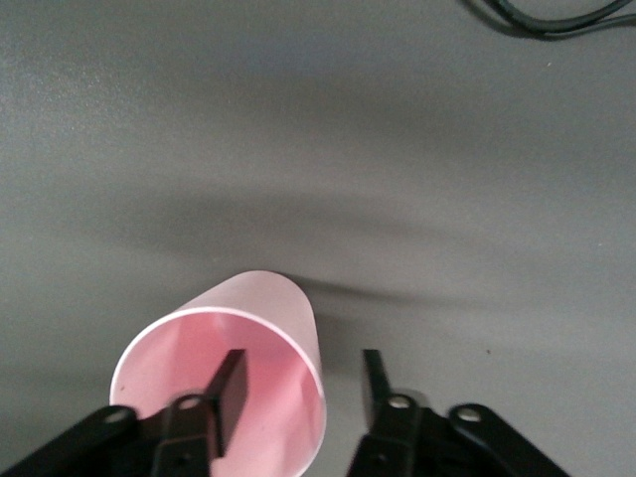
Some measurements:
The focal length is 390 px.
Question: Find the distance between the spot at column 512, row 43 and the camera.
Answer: around 18.3 cm

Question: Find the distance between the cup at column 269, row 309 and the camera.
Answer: around 13.7 cm

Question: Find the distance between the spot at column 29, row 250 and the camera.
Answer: around 20.8 cm

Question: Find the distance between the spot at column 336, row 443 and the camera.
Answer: around 22.4 cm

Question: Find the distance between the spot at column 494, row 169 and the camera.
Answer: around 19.4 cm

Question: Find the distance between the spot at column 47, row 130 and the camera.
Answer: around 19.7 cm

